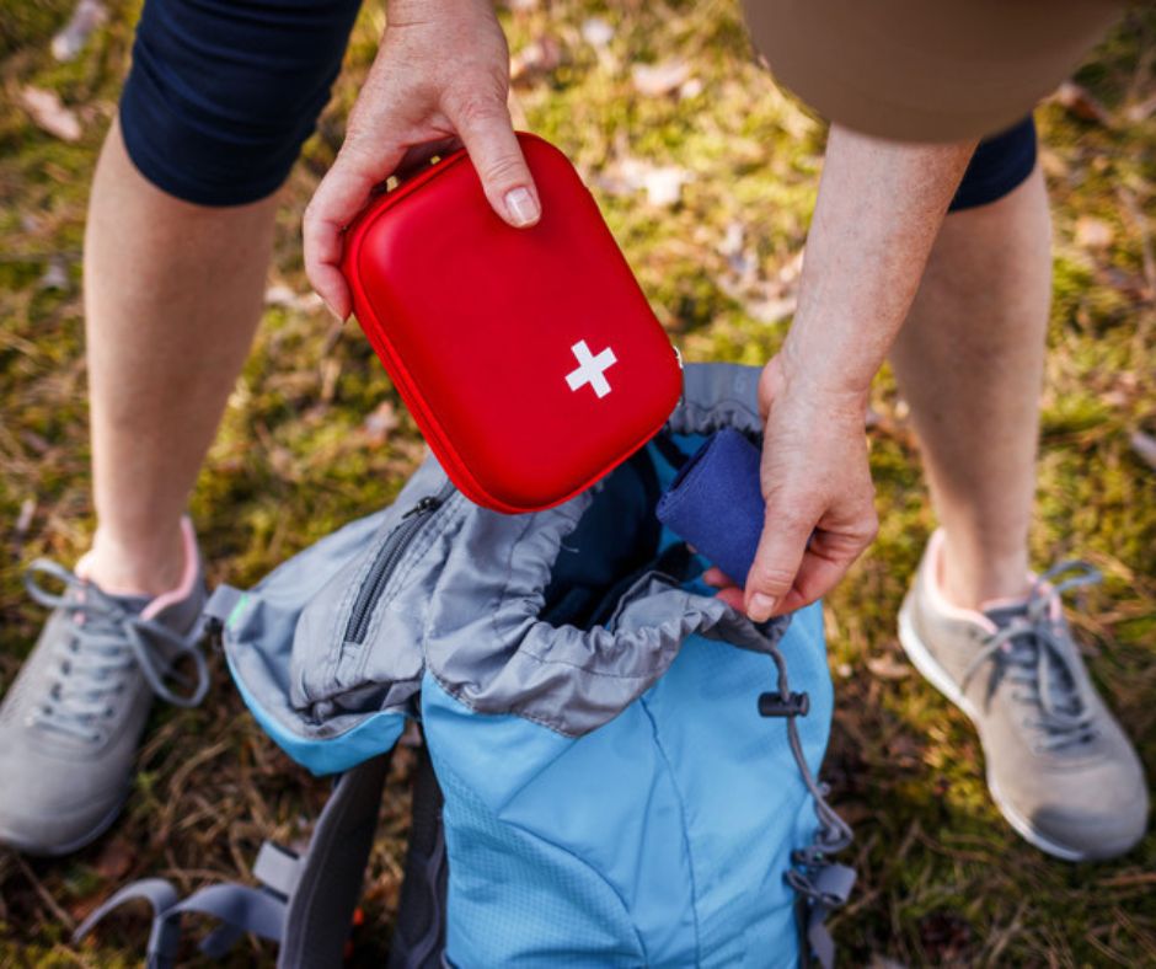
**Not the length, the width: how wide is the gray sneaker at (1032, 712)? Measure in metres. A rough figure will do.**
My estimate is 0.08 m.

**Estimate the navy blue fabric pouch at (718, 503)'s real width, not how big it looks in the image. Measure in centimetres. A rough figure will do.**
That'd be about 7 cm.

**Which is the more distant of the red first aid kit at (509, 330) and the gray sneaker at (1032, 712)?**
It would be the gray sneaker.

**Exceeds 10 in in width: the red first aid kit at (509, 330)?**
No.

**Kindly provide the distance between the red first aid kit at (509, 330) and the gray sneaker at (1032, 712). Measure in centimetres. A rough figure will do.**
That's roughly 48 cm.

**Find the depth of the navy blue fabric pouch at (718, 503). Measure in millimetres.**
About 738 mm from the camera.

